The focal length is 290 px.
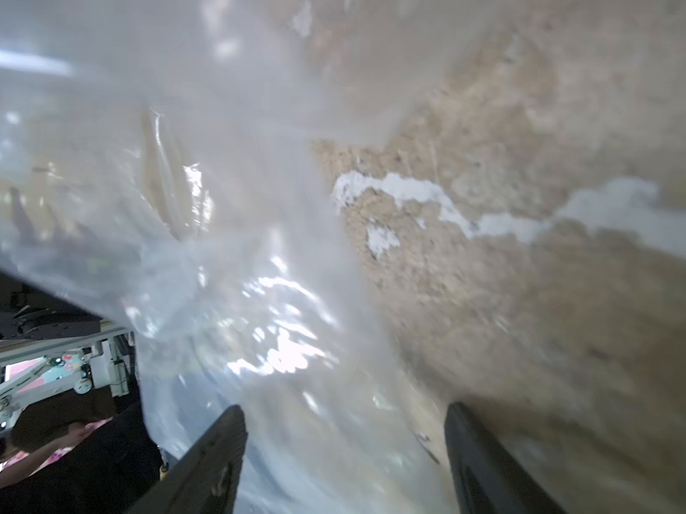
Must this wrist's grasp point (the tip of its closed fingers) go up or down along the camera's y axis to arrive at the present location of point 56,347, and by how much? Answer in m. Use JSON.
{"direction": "down", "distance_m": 0.038}

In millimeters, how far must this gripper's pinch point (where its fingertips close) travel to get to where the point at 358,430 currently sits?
47

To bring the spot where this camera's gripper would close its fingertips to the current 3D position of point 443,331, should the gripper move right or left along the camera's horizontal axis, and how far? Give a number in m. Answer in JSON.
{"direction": "right", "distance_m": 0.032}

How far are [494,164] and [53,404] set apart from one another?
1.709 metres

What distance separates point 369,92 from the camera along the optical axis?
0.100m

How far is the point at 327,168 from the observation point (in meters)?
0.122

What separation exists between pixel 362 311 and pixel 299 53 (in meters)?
0.106

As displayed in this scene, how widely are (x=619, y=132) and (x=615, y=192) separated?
0.44 inches

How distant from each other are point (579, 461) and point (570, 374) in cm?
2.1

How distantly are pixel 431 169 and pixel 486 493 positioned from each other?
8.1 cm

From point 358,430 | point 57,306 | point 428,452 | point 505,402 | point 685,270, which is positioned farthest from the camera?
point 57,306

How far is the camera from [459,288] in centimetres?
8.8

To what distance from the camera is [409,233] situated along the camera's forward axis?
0.097 meters

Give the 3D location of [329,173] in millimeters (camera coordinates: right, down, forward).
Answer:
(-6, -33, 122)

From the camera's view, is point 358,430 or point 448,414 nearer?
point 448,414

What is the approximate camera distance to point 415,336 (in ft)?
0.337

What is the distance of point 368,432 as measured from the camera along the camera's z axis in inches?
5.12

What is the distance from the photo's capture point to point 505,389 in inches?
3.25

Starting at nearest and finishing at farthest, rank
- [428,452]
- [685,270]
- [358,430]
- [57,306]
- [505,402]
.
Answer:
[685,270]
[505,402]
[428,452]
[358,430]
[57,306]

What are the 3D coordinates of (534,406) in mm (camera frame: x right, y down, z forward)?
(52, 38, 78)

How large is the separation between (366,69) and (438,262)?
66 mm

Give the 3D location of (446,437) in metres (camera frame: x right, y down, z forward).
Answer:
(0.035, 0.056, 0.096)

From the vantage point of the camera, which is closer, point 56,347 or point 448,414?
point 448,414

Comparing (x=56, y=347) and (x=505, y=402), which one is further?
(x=56, y=347)

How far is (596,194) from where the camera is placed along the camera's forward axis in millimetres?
62

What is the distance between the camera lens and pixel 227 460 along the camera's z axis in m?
0.081

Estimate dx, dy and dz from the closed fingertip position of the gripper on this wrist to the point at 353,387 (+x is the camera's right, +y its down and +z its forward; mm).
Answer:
(4, 5, 37)
